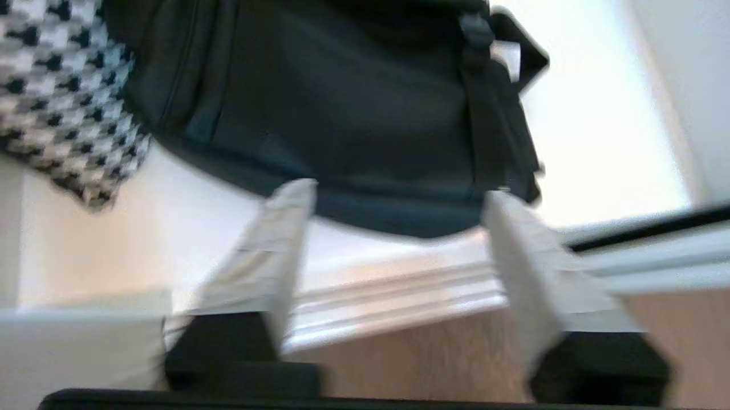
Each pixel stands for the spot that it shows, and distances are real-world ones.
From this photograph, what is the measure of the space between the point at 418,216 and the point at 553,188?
0.796 ft

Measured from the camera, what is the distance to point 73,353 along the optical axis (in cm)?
37.5

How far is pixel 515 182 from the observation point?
30.9 centimetres

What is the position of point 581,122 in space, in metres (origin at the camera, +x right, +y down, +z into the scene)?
(0.283, -0.114, 0.485)

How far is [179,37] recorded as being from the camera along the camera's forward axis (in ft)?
0.783

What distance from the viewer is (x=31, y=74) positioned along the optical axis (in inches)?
7.80

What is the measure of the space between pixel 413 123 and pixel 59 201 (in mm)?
303

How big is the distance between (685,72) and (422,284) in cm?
60.3

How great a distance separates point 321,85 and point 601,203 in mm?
370

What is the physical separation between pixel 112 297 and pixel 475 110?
1.116 ft

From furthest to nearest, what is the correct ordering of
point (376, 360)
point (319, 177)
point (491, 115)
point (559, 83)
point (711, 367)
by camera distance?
point (711, 367) → point (376, 360) → point (559, 83) → point (491, 115) → point (319, 177)

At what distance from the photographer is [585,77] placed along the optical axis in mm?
514

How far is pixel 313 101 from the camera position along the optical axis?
11.10 inches

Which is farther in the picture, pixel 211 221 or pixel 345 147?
pixel 211 221

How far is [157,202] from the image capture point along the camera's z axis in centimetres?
32.9

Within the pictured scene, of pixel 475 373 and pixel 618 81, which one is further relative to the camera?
pixel 475 373

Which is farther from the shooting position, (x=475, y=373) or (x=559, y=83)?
(x=475, y=373)

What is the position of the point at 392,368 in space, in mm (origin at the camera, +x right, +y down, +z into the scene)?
(64, 367, 857)

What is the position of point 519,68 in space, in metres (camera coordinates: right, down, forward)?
(0.186, -0.170, 0.447)

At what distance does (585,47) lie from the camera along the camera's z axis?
0.535 metres

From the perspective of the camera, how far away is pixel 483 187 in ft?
0.961

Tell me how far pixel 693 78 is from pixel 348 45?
50.5cm

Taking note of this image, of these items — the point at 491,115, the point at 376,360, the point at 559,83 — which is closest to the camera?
the point at 491,115
